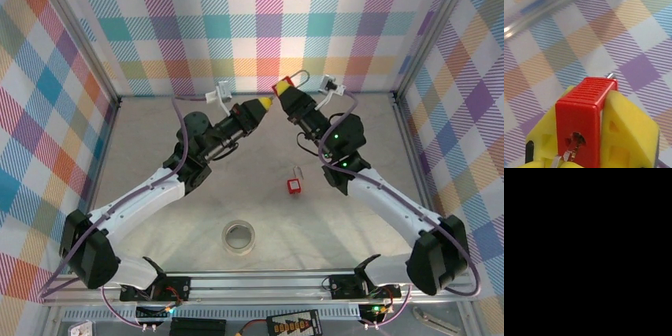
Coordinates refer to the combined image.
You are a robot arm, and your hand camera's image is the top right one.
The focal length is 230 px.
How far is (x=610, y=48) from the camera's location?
0.73 metres

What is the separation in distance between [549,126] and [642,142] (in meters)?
0.05

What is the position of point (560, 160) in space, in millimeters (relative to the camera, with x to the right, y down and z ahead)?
(-10, 29, 86)

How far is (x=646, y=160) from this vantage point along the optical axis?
0.11 metres

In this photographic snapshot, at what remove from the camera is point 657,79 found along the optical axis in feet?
2.31

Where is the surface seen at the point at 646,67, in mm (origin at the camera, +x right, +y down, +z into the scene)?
(168, -48, 712)

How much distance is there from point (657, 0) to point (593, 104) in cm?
72.5

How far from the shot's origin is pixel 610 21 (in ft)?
2.46

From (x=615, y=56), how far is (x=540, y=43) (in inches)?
9.67

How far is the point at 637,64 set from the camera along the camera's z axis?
2.347 feet

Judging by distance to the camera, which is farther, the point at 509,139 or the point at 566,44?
the point at 566,44

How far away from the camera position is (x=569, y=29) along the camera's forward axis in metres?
0.75

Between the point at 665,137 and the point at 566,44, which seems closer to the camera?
the point at 665,137

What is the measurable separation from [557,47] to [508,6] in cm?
19.6

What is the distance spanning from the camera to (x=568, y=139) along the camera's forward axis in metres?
0.12

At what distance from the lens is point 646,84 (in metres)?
0.70

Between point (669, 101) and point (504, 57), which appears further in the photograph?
point (504, 57)
